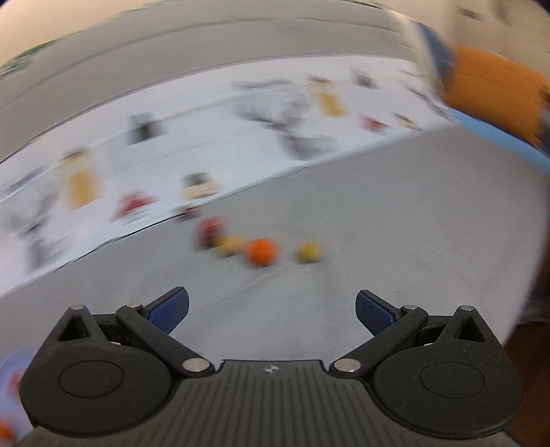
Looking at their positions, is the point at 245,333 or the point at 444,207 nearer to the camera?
the point at 245,333

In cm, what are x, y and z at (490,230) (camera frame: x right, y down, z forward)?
(37.1, 0.0, 32.1)

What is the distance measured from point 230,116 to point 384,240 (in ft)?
1.37

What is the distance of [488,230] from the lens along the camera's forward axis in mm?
323

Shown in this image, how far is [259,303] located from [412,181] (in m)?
0.39

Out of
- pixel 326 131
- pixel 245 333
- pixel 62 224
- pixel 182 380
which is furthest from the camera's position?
pixel 326 131

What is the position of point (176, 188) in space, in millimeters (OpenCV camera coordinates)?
(-190, -84, 484)

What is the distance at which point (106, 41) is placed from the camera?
1.243 feet

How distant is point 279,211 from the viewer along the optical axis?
41.8 cm

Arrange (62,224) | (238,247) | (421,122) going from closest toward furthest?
1. (238,247)
2. (62,224)
3. (421,122)

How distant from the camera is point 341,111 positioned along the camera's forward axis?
2.055 ft

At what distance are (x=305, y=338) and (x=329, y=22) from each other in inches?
33.73

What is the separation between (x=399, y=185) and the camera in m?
0.44

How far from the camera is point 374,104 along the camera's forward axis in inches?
26.21

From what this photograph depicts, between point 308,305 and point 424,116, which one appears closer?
point 308,305

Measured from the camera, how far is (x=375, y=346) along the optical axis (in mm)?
65

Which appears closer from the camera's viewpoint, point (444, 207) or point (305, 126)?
point (444, 207)

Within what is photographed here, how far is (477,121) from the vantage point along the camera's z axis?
2.639ft

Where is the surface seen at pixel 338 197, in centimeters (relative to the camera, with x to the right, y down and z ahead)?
(11.4, -5.6, 43.0)

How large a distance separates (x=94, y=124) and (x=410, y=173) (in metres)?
0.69

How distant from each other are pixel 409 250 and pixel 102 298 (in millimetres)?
436

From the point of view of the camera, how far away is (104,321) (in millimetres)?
77

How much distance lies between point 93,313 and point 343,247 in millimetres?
360
